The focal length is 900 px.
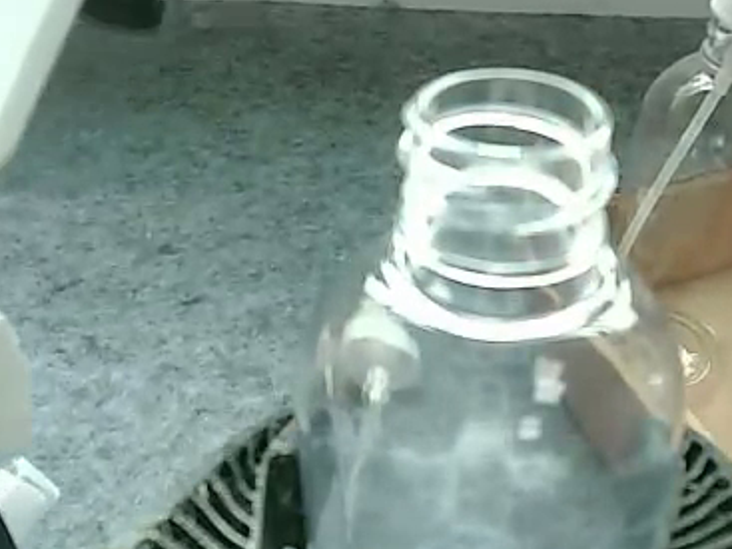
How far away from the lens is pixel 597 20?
0.435 meters

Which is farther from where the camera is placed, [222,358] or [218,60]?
[218,60]

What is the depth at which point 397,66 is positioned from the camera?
0.402m

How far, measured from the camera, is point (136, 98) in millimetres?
384

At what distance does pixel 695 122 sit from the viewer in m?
0.210

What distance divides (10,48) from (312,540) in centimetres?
7.5

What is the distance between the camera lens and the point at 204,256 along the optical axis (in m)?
0.310

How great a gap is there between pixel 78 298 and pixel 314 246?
7.7 centimetres

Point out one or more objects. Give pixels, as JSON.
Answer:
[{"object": "clear open-necked bottle", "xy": [495, 414]}]

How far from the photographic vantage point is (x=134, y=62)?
1.329ft

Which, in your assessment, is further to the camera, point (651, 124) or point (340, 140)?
point (340, 140)

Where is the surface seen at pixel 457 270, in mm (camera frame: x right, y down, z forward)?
(9, 0, 90)

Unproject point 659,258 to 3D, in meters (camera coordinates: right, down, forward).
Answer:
(0.080, -0.004, 0.240)

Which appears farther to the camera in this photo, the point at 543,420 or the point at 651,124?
the point at 651,124

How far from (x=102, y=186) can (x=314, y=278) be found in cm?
9.4

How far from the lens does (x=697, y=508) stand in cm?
10.0

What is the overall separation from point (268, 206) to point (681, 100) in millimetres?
163

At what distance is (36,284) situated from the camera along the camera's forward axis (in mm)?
301
